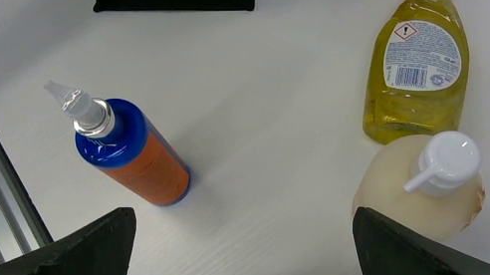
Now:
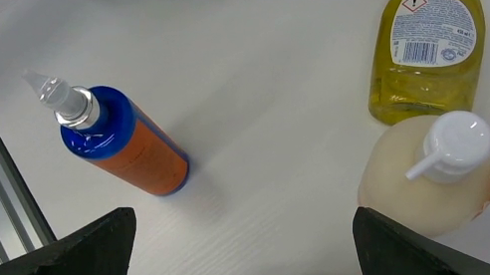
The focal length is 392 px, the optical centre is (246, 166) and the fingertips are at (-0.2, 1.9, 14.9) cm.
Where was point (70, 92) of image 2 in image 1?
[91, 103]
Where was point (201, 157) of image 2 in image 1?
[202, 170]
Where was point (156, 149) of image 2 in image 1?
[163, 161]
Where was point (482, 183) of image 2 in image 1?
[470, 197]
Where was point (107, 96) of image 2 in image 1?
[121, 107]
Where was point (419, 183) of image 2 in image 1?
[415, 196]
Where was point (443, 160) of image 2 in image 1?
[437, 175]
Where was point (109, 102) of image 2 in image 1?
[123, 113]
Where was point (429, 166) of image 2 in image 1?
[424, 181]
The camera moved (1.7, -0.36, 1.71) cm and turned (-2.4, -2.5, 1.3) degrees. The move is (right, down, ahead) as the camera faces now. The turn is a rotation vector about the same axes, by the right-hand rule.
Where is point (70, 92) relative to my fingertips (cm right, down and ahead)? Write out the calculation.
Match in image 1: (91, 103)
Lens distortion: small
Corrected for the turn = (91, 103) rotated by (2.4, 2.5, -1.3) degrees = (108, 91)
Disparity in x = 108 - 70 = 38 px
Pixels from centre = 108 - 246 = -138 px
Depth = (focal length · move right - pixels from centre · move ahead) / disparity = (392 · 1.7 - (-138) · 1.71) / 38 = (666.4 - (-235.98)) / 38 = 902.38 / 38 = 23.7 cm
Right of the camera ≈ -10.8 cm
Down from the camera ≈ -4.5 cm
From the fingertips = (right, down, depth) - fingertips = (-10.8, -4.5, 23.7) - (-0.2, 1.9, 14.9) = (-10.6, -6.4, 8.8) cm
Between the fingers? no
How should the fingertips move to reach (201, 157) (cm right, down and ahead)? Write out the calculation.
Match in image 1: (202, 170)
Lens distortion: small
Corrected for the turn = (202, 170) rotated by (2.4, 2.5, -1.3) degrees = (219, 154)
Disparity in x = 219 - 201 = 18 px
Pixels from centre = 219 - 246 = -27 px
Depth = (focal length · move right - pixels from centre · move ahead) / disparity = (392 · 1.7 - (-27) · 1.71) / 18 = (666.4 - (-46.17)) / 18 = 712.57 / 18 = 39.6 cm
Right of the camera = (x - centre x) · depth / focal length = (201 - 246) · 39.6 / 392 = -4.5 cm
Down from the camera = (y - centre y) · depth / focal length = (157 - 166) · 39.6 / 392 = -0.9 cm
From the fingertips = (right, down, depth) - fingertips = (-4.5, -0.9, 39.6) - (-0.2, 1.9, 14.9) = (-4.3, -2.8, 24.7) cm
Between the fingers? no
